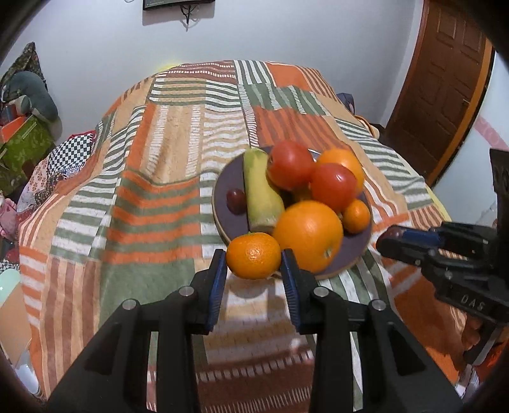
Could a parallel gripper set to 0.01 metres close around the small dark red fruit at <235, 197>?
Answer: no
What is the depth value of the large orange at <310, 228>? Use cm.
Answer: That's 14.2 centimetres.
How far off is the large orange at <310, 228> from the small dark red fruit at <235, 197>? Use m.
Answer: Close to 0.090 metres.
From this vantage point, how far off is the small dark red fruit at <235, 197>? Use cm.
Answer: 20.3 centimetres.
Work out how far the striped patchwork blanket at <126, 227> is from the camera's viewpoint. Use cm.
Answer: 18.6 centimetres from the camera.
